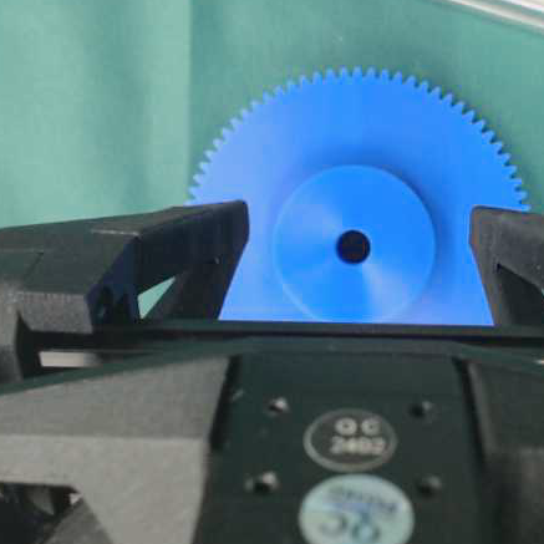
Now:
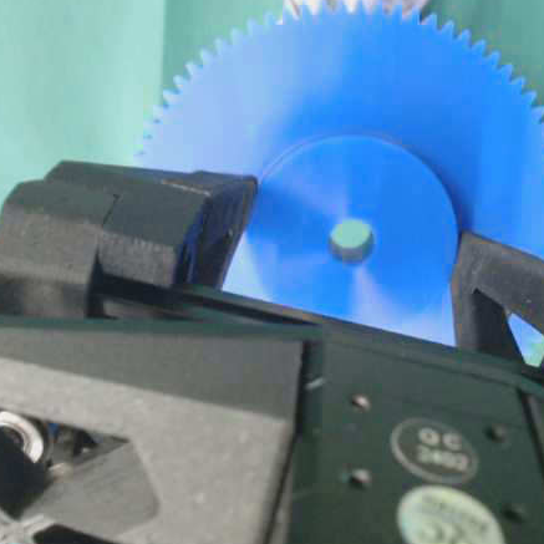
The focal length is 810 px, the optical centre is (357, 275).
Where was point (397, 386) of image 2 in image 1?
moved
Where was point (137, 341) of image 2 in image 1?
moved
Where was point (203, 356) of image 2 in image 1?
moved
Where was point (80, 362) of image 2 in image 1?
moved
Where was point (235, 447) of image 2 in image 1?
moved
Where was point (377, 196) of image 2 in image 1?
moved
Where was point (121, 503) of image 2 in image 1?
moved
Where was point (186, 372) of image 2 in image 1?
moved
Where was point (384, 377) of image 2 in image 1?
moved
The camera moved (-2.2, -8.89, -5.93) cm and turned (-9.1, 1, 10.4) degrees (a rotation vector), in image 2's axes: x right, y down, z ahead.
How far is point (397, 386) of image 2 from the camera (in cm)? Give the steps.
In image 1: it moved, so can't triangulate
Depth ≈ 9.3 cm
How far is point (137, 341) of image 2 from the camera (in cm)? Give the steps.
In image 1: it moved, so can't triangulate
Depth ≈ 9.6 cm
